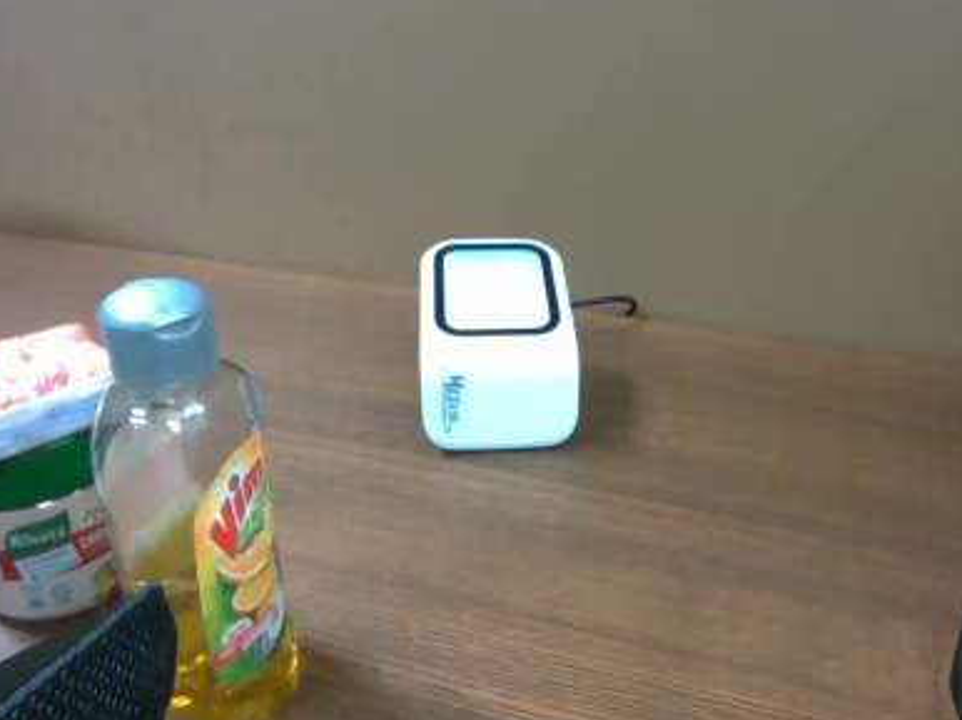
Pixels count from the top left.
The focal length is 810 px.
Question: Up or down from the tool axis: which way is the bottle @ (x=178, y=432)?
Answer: down

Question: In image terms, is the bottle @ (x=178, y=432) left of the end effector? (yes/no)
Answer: yes

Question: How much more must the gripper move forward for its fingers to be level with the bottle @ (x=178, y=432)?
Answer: 5.4 inches

